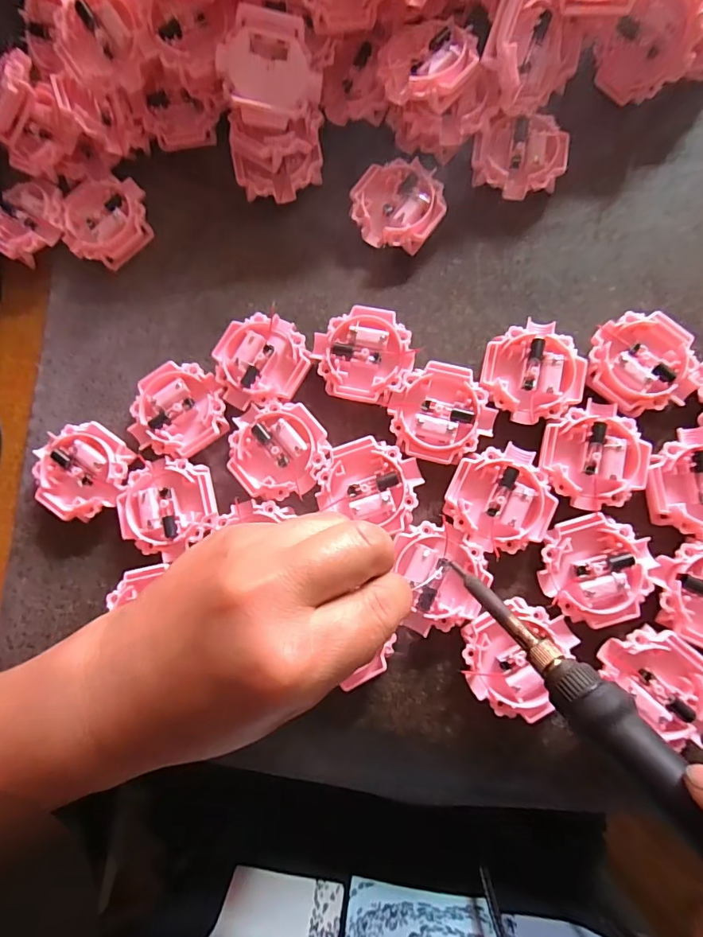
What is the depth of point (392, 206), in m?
0.262
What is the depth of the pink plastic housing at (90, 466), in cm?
26.1
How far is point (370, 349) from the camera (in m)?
0.250
